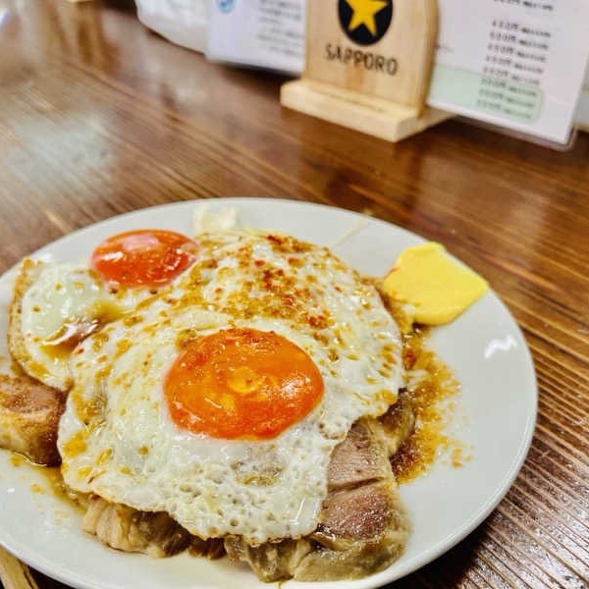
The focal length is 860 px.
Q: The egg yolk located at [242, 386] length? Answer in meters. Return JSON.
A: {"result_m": 0.044}
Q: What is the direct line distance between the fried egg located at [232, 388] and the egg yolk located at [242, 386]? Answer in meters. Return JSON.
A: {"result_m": 0.003}
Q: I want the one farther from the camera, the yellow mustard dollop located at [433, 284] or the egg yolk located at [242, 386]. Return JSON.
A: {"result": "yellow mustard dollop"}
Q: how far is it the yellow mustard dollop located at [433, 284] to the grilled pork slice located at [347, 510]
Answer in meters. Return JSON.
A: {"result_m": 0.101}
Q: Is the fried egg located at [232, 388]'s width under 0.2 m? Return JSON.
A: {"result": true}
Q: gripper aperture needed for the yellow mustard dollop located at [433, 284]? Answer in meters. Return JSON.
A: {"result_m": 0.031}
